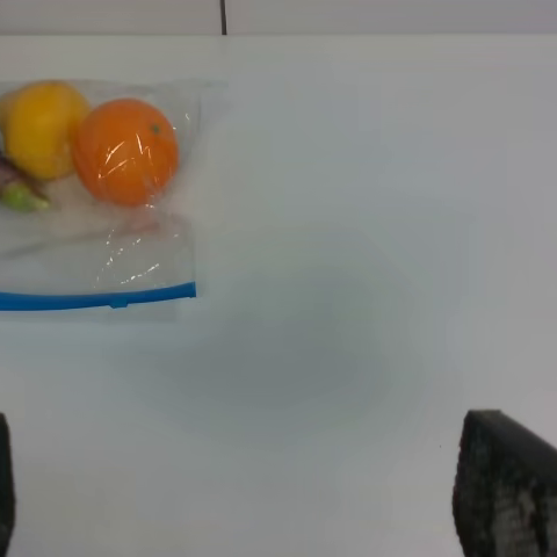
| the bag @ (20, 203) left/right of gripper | left |
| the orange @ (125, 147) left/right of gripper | left |
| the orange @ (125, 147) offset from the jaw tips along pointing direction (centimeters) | 38.4 |
